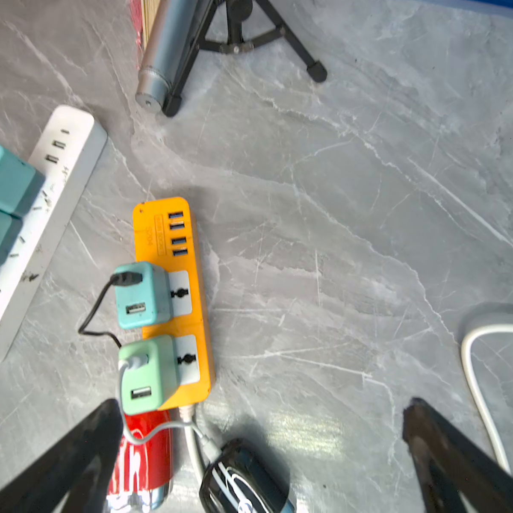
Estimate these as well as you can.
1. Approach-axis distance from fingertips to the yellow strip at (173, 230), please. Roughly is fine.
The remaining forward travel before the fingers are even with the yellow strip at (173, 230) is 166 mm.
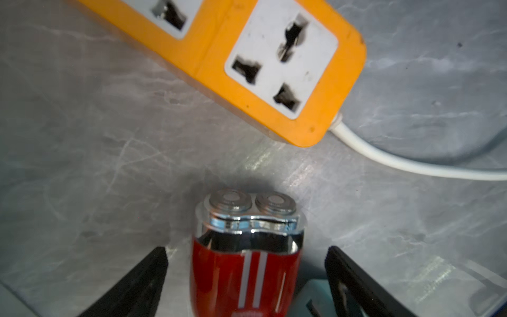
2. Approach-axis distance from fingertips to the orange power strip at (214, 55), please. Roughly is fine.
The remaining forward travel before the fingers are even with the orange power strip at (214, 55) is 10 mm.
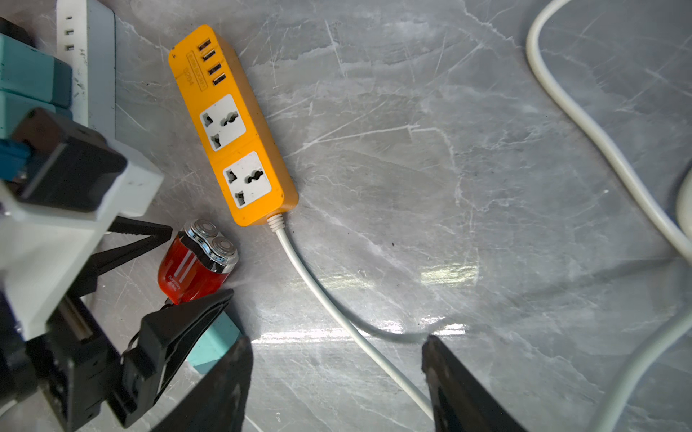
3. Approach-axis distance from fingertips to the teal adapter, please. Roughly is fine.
The remaining forward travel before the fingers are even with the teal adapter is 71 mm.
